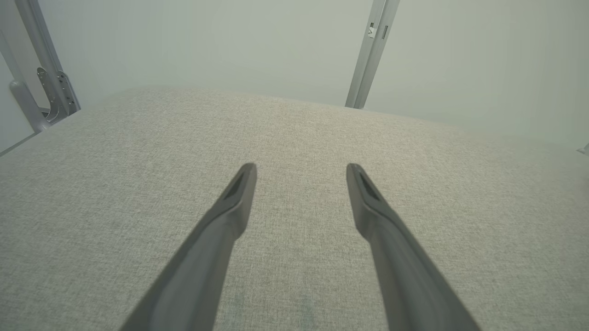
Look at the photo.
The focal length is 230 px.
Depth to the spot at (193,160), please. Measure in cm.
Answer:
24.9 centimetres
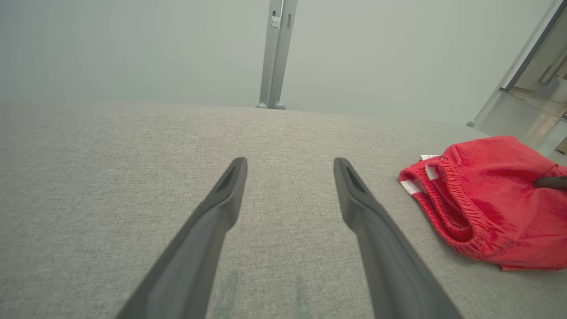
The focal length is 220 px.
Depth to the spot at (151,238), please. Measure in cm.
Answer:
15.8 centimetres
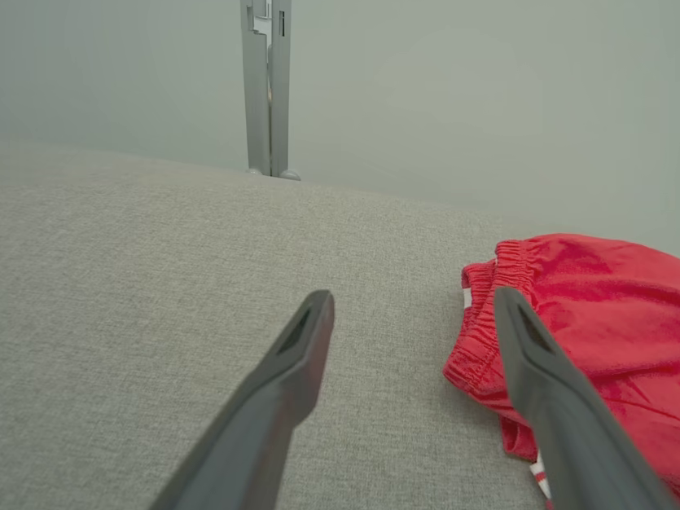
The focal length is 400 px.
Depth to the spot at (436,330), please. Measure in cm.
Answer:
26.0 centimetres
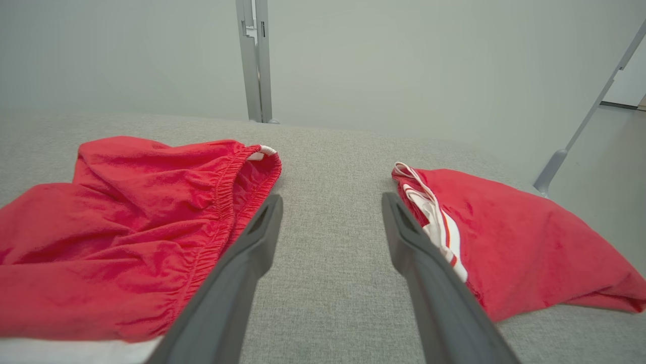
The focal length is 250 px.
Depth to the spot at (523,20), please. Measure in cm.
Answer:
57.8 centimetres
